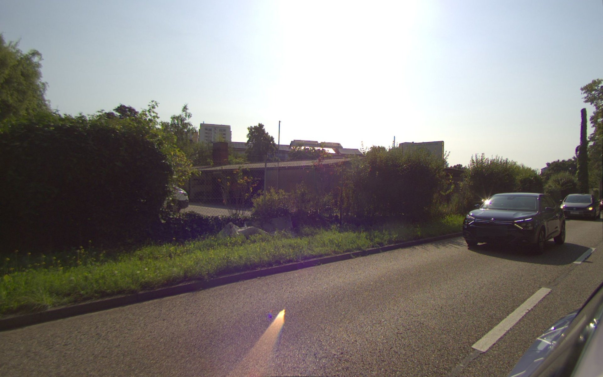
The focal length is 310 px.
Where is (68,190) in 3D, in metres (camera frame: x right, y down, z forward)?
(-4.43, 0.11, 6.04)

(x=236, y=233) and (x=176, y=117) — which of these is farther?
(x=176, y=117)

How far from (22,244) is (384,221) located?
10.6m

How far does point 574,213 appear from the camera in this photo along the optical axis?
761 inches

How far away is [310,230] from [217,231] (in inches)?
99.1

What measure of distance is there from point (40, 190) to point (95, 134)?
54.2 inches

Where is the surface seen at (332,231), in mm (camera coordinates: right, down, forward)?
(946, 1229, 8528)

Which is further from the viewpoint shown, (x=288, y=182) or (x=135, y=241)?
(x=288, y=182)

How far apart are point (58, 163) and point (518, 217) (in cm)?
1030

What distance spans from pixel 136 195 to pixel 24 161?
1962 millimetres

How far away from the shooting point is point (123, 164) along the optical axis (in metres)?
6.62

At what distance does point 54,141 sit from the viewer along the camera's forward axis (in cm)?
585

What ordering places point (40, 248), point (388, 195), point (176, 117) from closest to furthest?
point (40, 248)
point (388, 195)
point (176, 117)

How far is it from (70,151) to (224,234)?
3471 mm

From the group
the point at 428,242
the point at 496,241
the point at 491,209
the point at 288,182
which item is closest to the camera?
the point at 496,241

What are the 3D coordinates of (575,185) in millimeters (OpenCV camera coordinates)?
(26795, 67, 30086)

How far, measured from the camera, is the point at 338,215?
10794mm

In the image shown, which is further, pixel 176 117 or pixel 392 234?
pixel 176 117

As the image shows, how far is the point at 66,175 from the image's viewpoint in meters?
5.98

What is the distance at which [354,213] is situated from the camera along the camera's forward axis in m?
11.2

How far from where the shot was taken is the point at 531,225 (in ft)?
25.4

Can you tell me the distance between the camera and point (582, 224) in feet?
51.1

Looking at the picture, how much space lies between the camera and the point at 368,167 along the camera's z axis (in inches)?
422
